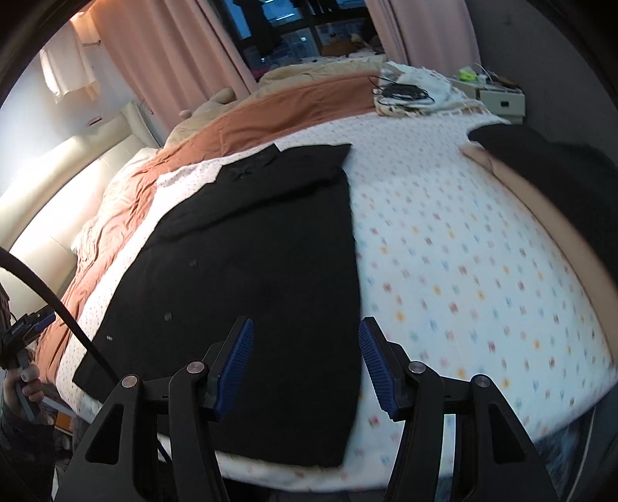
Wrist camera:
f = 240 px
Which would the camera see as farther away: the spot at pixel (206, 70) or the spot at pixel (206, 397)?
the spot at pixel (206, 70)
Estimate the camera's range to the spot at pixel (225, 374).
74 mm
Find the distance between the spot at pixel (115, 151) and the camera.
1190 mm
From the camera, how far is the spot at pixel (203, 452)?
41 mm
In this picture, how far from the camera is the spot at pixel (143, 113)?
1357 mm
